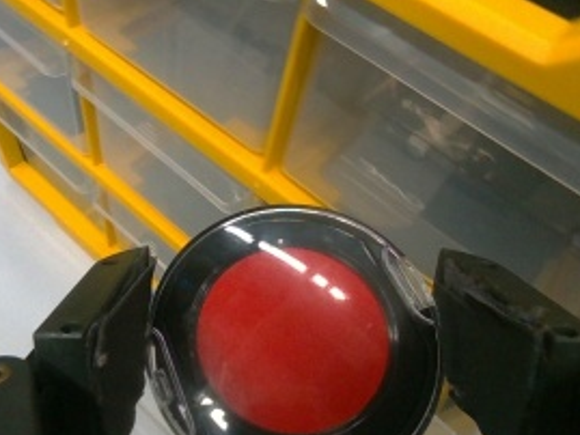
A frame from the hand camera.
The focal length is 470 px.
A grasp on the round red disc requires a jaw opening of about 35 millimeters.
The estimated depth of the round red disc from the camera is 85 millimeters.
